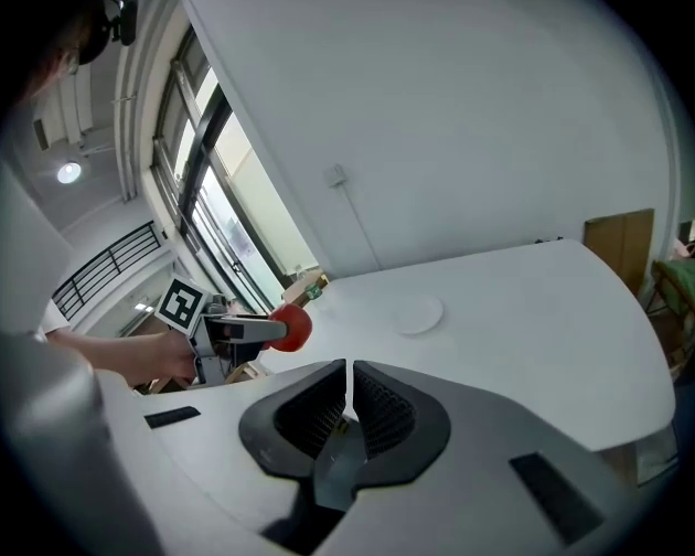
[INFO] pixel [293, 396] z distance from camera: 0.07 m
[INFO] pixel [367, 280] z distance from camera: 0.74 m
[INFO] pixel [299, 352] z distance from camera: 0.53 m
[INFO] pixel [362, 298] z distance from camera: 0.63 m
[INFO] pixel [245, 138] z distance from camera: 1.02 m
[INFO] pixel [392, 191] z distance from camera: 0.64 m
